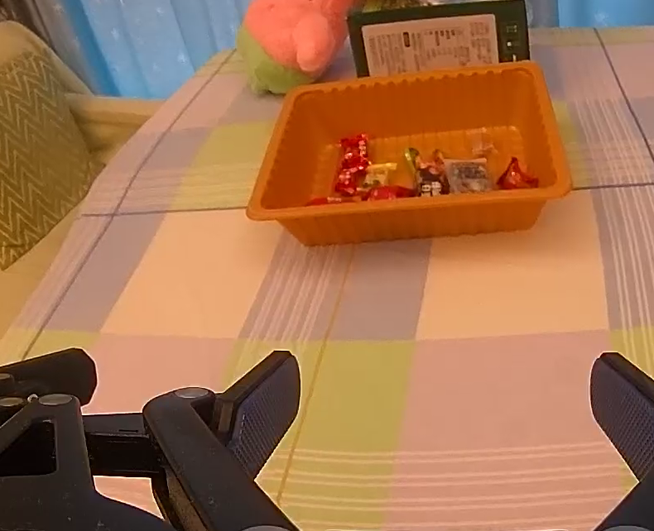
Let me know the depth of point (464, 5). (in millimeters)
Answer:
615 millimeters
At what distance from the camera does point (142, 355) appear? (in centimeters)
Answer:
51.4 centimeters
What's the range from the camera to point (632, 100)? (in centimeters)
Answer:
62.6 centimeters
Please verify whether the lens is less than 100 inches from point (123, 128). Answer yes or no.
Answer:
yes
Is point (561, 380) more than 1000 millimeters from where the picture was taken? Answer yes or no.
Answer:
no
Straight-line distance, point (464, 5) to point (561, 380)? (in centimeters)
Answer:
42.2 centimeters
